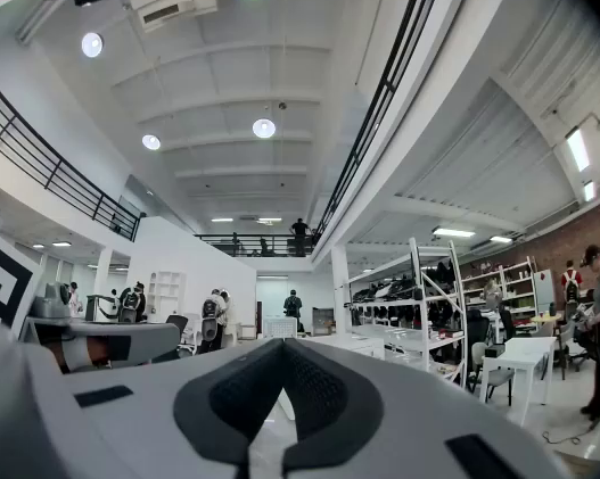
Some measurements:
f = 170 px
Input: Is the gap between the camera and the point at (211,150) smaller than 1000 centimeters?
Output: Yes
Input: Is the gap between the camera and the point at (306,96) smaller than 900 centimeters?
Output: Yes
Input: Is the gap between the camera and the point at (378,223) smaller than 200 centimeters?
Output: No
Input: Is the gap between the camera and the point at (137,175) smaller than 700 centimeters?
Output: Yes
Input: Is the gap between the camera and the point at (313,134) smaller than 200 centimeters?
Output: No
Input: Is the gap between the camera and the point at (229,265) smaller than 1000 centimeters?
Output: Yes
